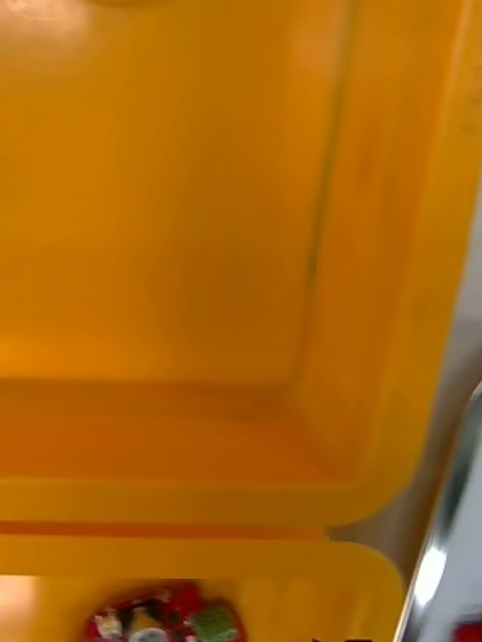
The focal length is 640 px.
- Report the depth value at point (278, 582). Answer in m.
- Point (278, 582) has a depth from the camera of 0.287 m.
- Give the depth of point (315, 15) relative to the camera. Answer in m.
- The image puts point (315, 15) at a depth of 0.221 m.
- Which of these is closer to the viewer: point (296, 258) or point (398, 346)?
- Comparing how far point (296, 258) and point (398, 346) are from the camera, the nearer is point (398, 346).
- camera to point (331, 132) distance pls
Answer in m.
- Point (331, 132) lies at roughly 0.234 m from the camera.
